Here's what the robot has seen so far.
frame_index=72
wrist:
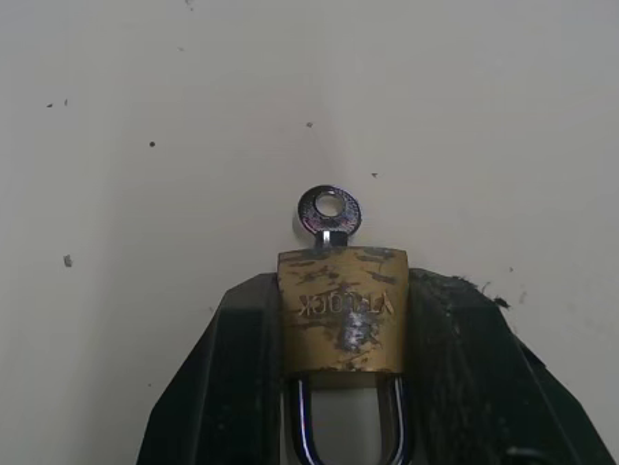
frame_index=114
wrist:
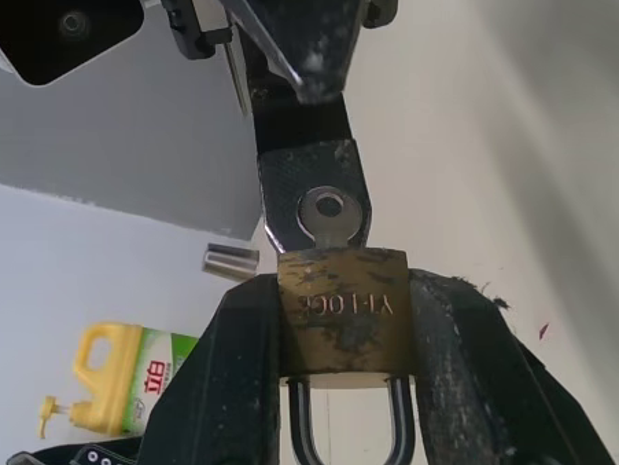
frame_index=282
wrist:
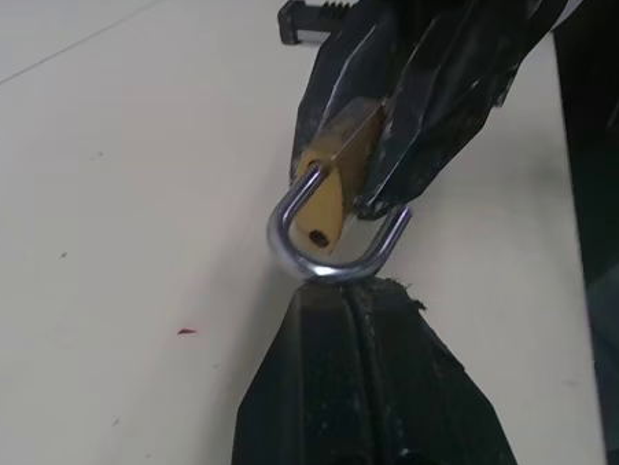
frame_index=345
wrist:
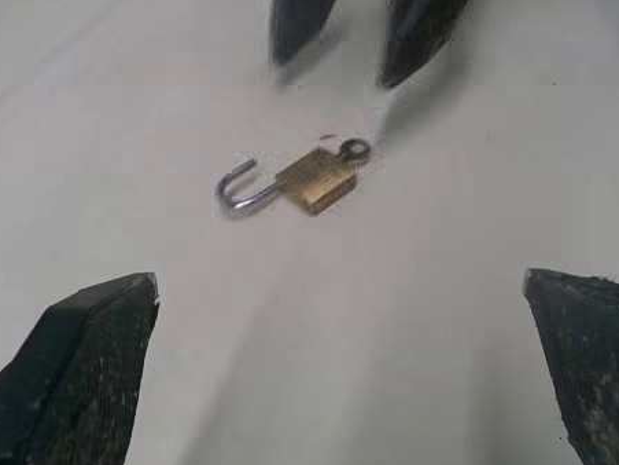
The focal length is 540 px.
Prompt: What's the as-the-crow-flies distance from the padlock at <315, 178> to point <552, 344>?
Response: The segment joining the padlock at <315, 178> and point <552, 344> has a length of 5.1 inches.

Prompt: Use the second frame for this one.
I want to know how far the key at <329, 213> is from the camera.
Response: From the lens, the key at <329, 213> is about 4.5 inches away.

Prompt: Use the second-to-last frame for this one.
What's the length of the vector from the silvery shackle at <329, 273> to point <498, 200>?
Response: The direct distance between the silvery shackle at <329, 273> and point <498, 200> works out to 9.5 inches.

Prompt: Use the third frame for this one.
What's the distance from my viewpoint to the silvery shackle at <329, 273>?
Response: Seen from the camera, the silvery shackle at <329, 273> lies at a depth of 3.5 inches.

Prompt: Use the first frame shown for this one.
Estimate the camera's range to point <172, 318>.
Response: The camera is separated from point <172, 318> by 4.0 inches.

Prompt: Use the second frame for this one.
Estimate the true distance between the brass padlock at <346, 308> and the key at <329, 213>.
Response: The distance separating the brass padlock at <346, 308> and the key at <329, 213> is roughly 1.2 inches.

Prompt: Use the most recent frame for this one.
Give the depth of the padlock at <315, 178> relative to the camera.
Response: The camera is separated from the padlock at <315, 178> by 8.3 inches.

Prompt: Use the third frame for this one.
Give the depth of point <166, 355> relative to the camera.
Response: The distance from the camera to point <166, 355> comes out to 8.1 inches.

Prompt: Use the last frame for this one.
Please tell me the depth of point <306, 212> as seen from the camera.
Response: Point <306, 212> lies at roughly 8.2 inches from the camera.

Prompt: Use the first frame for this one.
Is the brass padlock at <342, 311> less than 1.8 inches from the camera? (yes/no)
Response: No.

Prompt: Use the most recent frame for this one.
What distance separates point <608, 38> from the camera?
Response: Point <608, 38> is at a depth of 9.4 inches.

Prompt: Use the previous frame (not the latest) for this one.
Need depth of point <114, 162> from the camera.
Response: Point <114, 162> appears at a camera distance of 11.9 inches.

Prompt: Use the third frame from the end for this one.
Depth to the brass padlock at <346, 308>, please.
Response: The camera is separated from the brass padlock at <346, 308> by 3.5 inches.

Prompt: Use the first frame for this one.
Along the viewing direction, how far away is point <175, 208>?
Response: Looking through the camera, point <175, 208> is about 4.4 inches away.

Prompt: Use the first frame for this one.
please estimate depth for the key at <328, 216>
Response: The range from the camera to the key at <328, 216> is 4.1 inches.

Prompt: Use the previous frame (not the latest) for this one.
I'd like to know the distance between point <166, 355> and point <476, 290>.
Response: The distance from point <166, 355> to point <476, 290> is 5.5 inches.

